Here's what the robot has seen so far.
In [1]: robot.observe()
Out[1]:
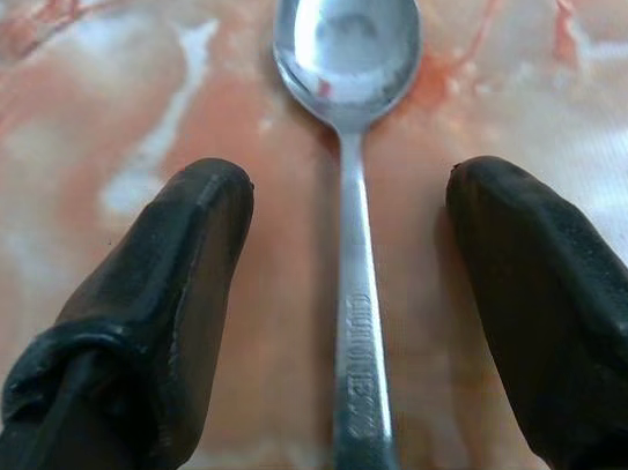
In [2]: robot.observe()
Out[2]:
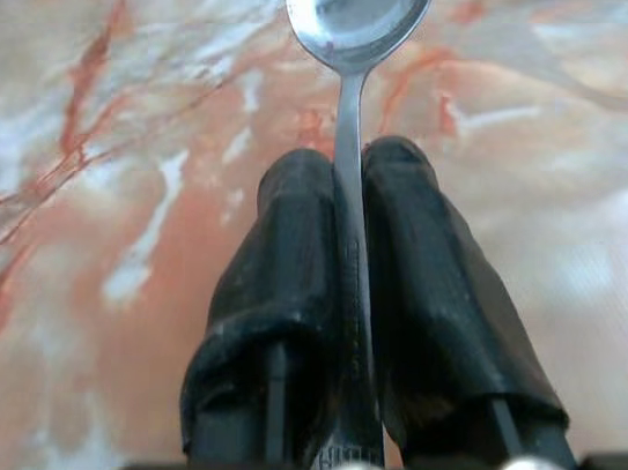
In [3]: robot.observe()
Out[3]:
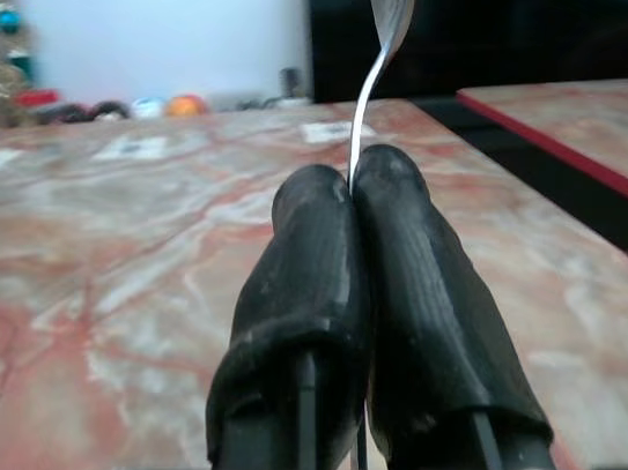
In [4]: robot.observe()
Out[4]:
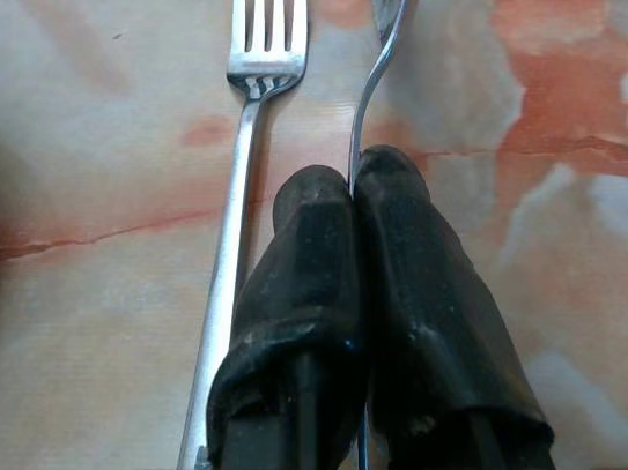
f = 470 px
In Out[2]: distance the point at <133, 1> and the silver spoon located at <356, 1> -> 323mm.
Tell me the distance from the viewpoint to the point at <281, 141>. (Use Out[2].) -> 187mm.
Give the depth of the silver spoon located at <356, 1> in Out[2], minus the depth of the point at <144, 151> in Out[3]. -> -547mm.
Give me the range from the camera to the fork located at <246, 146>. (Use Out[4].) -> 124mm.
